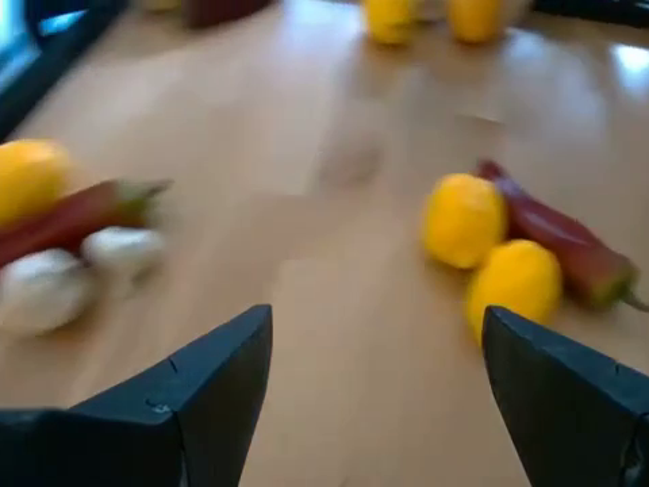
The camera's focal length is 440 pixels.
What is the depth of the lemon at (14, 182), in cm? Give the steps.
Real size ≈ 4.9 cm
Opposite edges: (2, 145), (25, 216)
Size in the image = sqrt((25 - 2)^2 + (216 - 145)^2) = 75 px
Depth = focal length * real size / size in the image = 440 * 4.9 / 75 = 28.7 cm
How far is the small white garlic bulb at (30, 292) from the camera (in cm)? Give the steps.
Real size ≈ 4.3 cm
Opposite edges: (19, 258), (43, 331)
Size in the image = sqrt((43 - 19)^2 + (331 - 258)^2) = 77 px
Depth = focal length * real size / size in the image = 440 * 4.3 / 77 = 24.6 cm
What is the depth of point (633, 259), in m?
0.303
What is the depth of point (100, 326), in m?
0.264
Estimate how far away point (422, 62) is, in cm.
41.0
